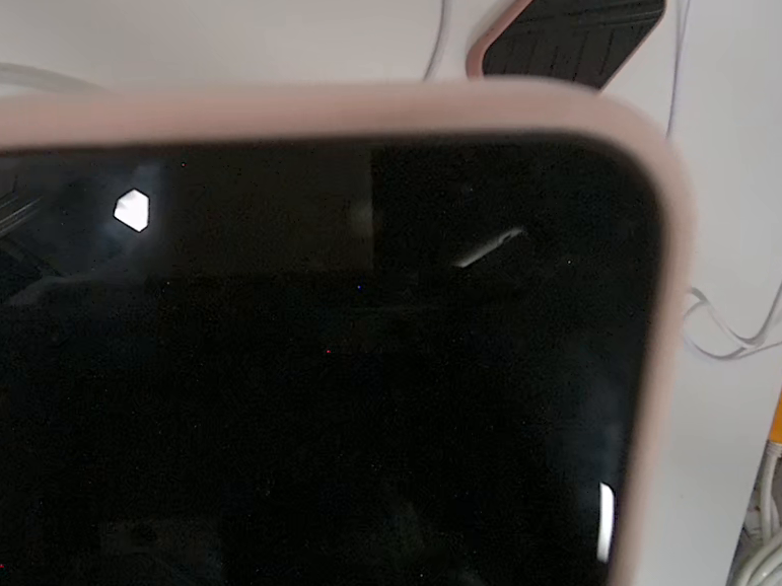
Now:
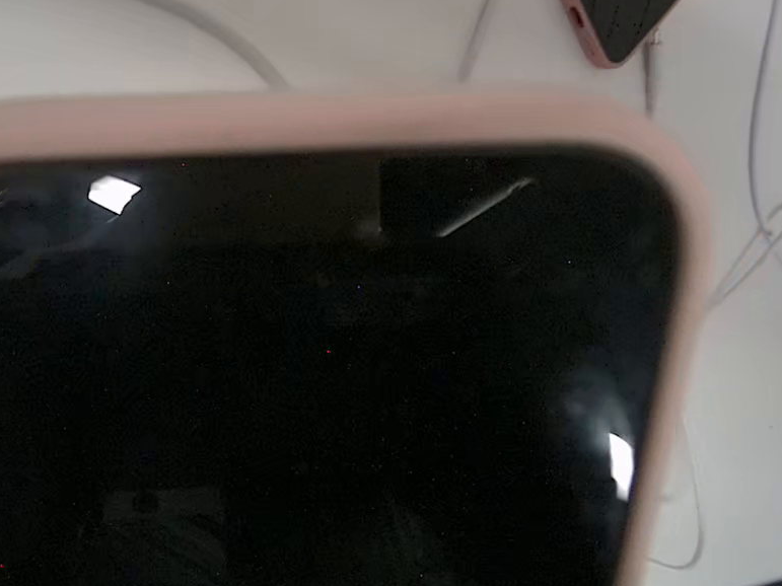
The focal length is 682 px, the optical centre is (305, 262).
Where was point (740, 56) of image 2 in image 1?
hidden
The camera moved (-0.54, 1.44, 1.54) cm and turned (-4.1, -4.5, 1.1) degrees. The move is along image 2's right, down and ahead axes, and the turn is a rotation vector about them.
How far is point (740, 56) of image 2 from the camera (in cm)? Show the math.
Same point in image 1: hidden, so can't triangulate
Estimated depth: about 40.4 cm
